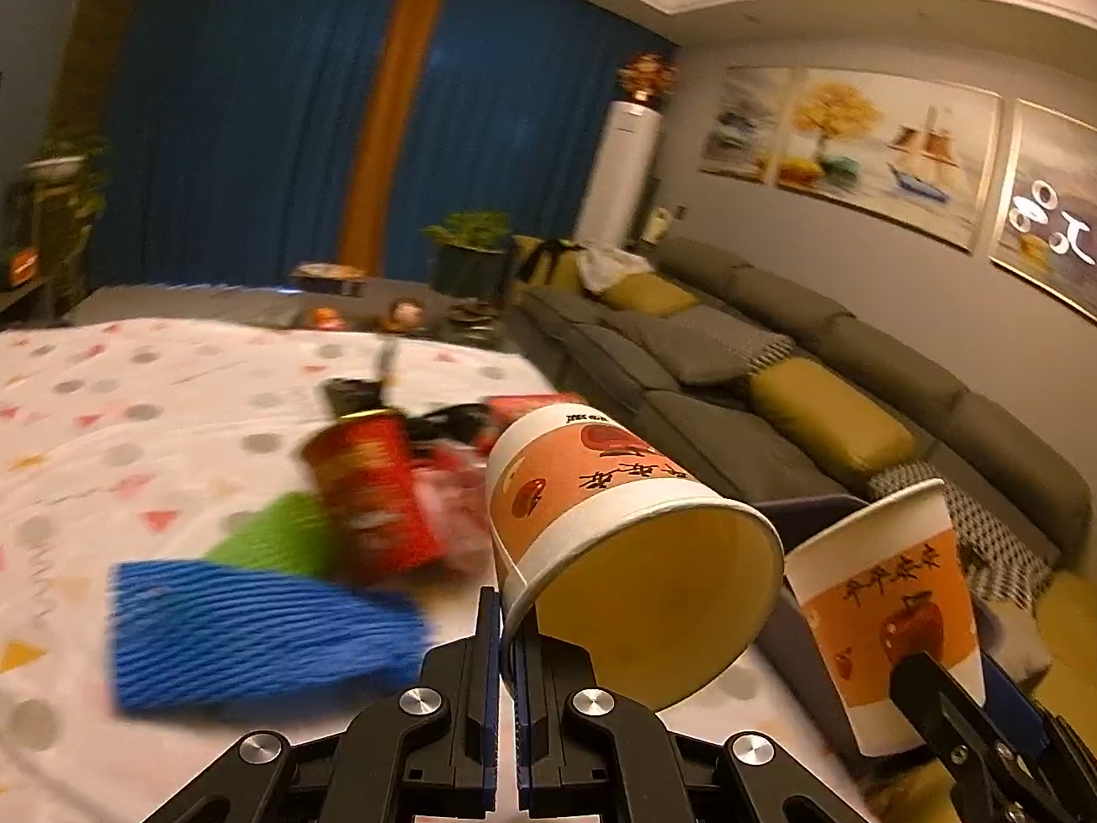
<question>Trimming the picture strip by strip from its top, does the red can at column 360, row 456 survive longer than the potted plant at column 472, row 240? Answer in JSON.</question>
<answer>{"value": "yes"}</answer>
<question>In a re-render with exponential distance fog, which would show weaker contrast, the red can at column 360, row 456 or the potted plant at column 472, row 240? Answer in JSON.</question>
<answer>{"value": "the potted plant"}</answer>
